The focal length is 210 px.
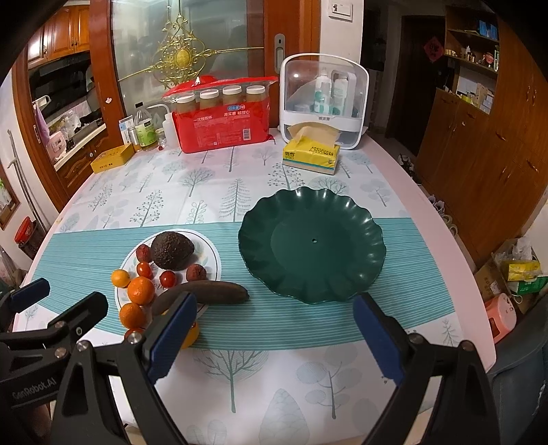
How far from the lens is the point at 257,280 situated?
0.305 meters

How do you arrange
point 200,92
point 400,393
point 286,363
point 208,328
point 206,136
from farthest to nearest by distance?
point 206,136, point 200,92, point 208,328, point 286,363, point 400,393

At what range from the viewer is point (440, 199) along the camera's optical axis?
4.925ft

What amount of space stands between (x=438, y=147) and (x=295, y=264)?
206.6 centimetres

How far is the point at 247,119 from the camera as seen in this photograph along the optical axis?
0.545m

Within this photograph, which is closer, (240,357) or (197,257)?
(240,357)

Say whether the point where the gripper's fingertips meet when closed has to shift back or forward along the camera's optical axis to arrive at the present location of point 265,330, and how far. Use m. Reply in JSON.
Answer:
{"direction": "forward", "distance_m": 0.125}

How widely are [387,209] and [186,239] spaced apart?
40.7 cm

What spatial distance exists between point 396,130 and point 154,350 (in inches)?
137.45

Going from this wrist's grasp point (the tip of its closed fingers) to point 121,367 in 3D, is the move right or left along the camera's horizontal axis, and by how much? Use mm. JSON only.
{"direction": "left", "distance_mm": 58}

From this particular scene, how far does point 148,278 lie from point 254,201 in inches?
10.01

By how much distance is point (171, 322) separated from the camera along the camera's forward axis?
82mm

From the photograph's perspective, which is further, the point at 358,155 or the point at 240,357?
the point at 358,155

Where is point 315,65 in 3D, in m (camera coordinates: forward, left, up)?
(0.467, -0.123, 0.511)

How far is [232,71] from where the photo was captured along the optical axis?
23.22 inches

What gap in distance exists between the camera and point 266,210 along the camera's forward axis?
38.2 cm

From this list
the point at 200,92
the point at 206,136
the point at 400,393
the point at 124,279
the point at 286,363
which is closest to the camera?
the point at 400,393

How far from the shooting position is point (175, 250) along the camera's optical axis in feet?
0.939

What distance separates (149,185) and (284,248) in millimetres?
417

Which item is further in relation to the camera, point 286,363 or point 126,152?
point 126,152

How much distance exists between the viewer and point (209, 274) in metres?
0.310

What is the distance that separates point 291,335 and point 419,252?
28.8cm

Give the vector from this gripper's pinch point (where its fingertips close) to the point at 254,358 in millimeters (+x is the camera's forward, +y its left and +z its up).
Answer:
(99, 26, -117)

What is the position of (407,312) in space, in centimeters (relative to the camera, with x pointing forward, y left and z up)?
(25.9, -20.3, -11.7)

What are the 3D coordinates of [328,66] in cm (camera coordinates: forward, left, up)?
(47.2, -16.3, 51.6)

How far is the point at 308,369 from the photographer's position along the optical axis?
218 millimetres

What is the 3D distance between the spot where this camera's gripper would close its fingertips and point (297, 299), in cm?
13.9
